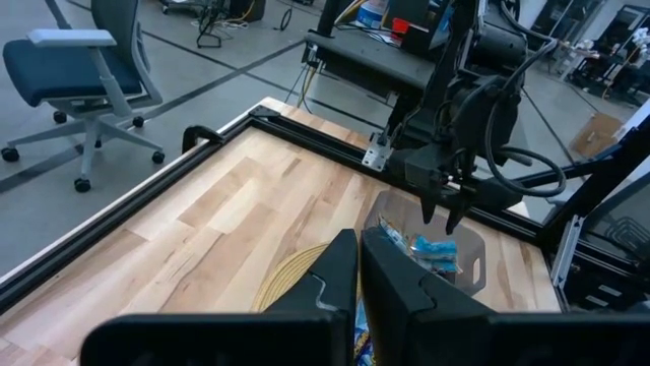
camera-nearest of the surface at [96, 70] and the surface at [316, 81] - the surface at [96, 70]
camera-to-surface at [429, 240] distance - 590 mm
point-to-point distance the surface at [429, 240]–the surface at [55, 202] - 1632 mm
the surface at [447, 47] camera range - 626 mm
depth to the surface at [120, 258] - 435 mm
